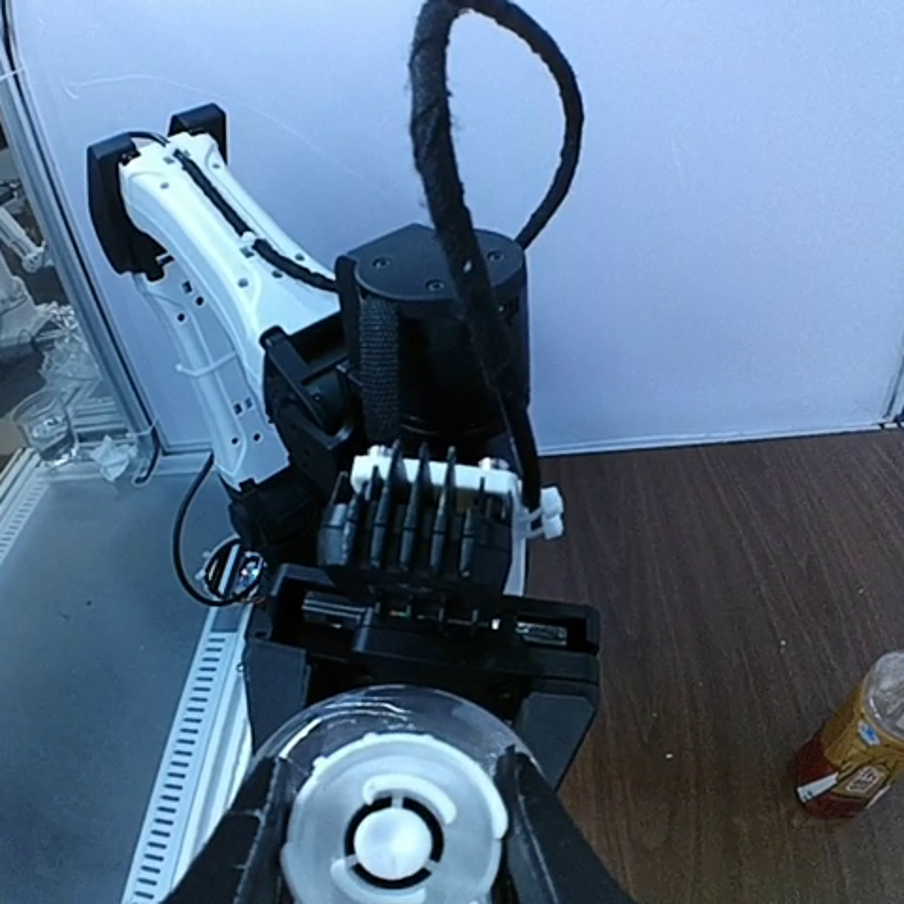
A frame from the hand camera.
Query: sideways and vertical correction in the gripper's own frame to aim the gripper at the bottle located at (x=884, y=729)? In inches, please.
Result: 11.7 right and 6.9 down
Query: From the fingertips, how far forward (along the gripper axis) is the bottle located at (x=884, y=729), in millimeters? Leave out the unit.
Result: 120
